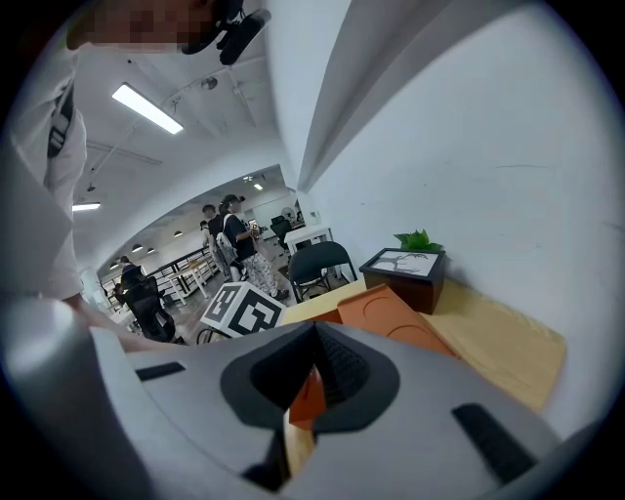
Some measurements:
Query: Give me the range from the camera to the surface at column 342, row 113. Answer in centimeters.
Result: 61.3 cm.
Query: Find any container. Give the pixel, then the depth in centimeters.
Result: column 385, row 312, 28.1 cm
